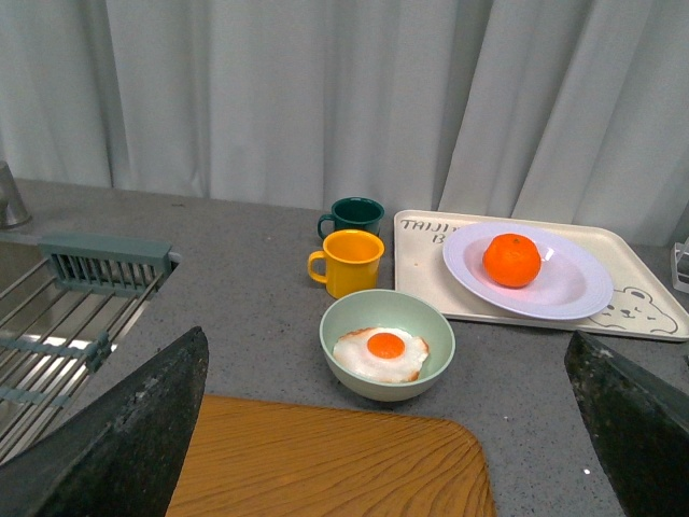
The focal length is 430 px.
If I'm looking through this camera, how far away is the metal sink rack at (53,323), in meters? 0.601m
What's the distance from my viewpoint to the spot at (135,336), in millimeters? 488mm
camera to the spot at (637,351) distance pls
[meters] 0.509m
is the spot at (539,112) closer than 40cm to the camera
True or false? false
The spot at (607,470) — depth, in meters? 0.086m
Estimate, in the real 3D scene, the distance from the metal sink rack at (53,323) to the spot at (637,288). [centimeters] 83.9cm
